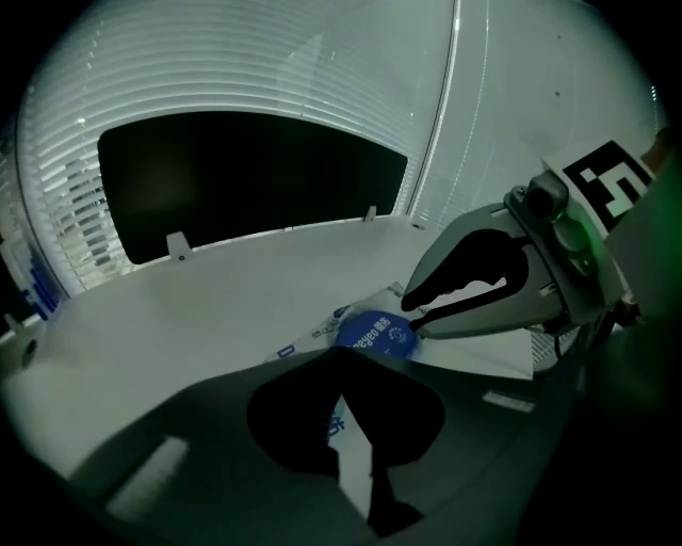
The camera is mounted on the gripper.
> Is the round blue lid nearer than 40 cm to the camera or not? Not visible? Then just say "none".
yes
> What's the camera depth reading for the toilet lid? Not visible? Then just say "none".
none
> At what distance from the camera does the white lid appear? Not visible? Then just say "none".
none
